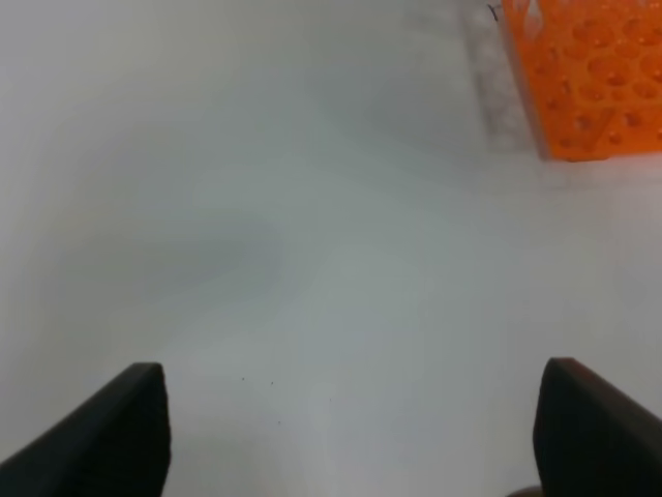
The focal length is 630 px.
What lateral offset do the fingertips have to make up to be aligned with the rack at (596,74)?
Right by 16.9 cm.
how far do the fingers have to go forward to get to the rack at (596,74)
32.6 cm.
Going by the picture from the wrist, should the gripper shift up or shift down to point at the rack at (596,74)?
Up.
